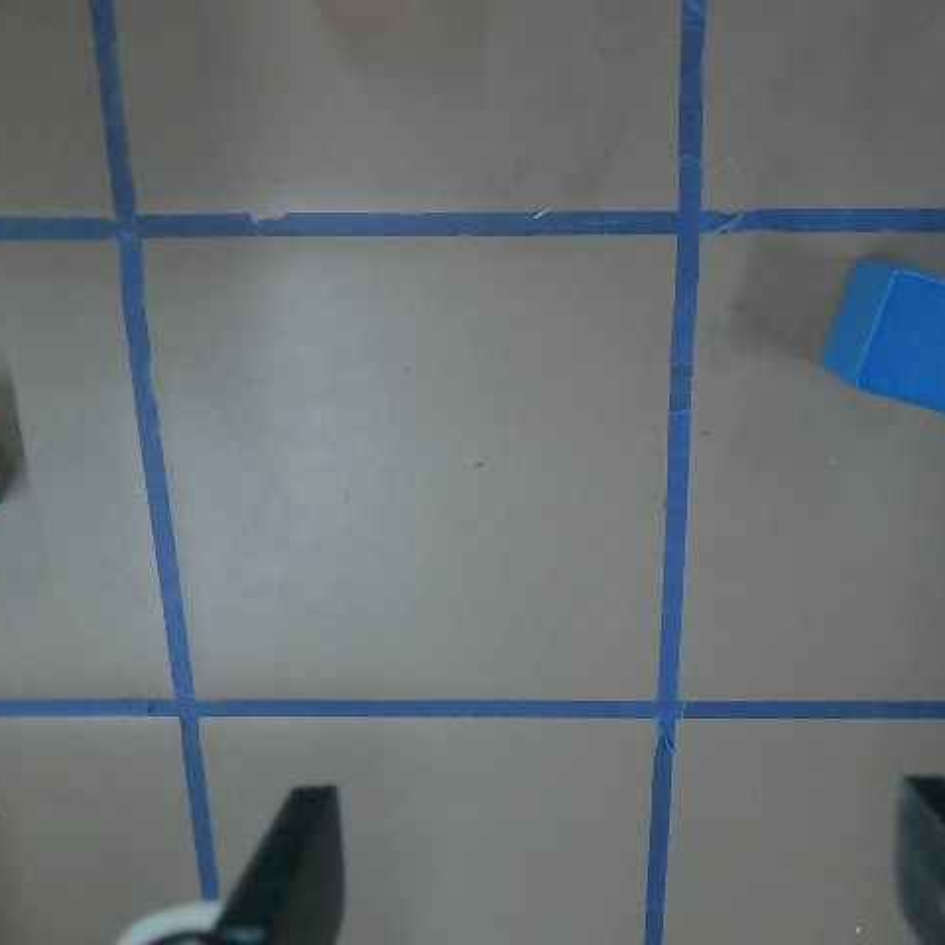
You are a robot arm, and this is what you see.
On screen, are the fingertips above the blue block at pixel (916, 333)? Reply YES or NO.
NO.
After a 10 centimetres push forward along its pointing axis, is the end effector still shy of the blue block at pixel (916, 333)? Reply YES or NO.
YES
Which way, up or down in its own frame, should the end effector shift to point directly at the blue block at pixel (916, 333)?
It's up in the gripper's frame.
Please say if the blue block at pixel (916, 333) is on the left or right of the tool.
My answer: right.
